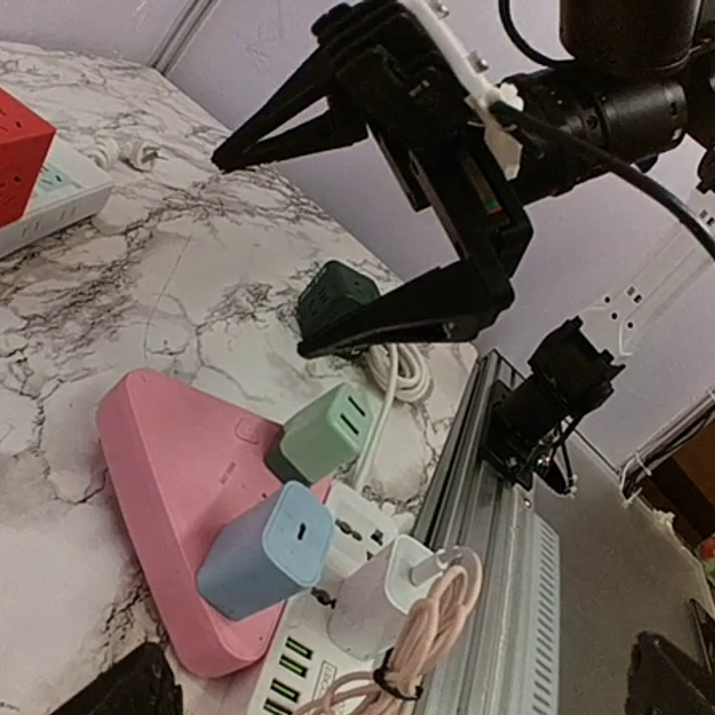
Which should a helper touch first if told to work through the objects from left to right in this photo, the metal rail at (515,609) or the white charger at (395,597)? The white charger.
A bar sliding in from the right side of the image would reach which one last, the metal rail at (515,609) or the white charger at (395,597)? The white charger.
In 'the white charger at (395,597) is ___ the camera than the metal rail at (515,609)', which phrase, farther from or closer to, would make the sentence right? Closer to.
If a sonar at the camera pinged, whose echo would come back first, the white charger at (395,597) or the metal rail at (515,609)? The white charger.
